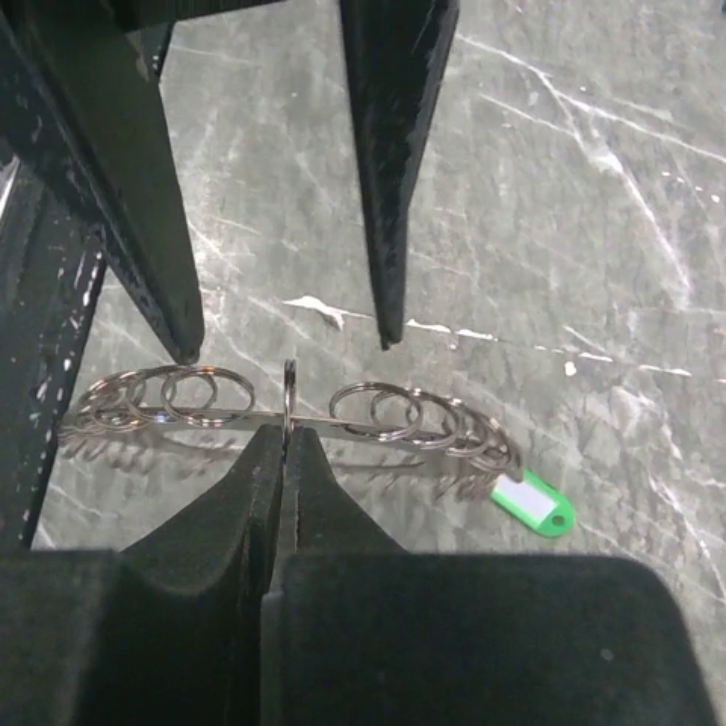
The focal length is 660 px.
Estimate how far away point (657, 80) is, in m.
0.37
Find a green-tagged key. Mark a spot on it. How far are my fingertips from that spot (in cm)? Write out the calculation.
Where the fingertips would meet: pixel (285, 442), depth ~ 14.9 cm
Green-tagged key: pixel (528, 498), depth ~ 32.2 cm
Forward = object depth - fingertip depth = 32.2 - 14.9 = 17.3 cm
Right of the fingertips ~ 11.2 cm
Down from the fingertips ~ 4.9 cm
Distance = sqrt(forward**2 + right**2 + down**2) = sqrt(17.3**2 + 11.2**2 + 4.9**2) = 21.2 cm
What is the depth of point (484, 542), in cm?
32.6
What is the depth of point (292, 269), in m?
0.36
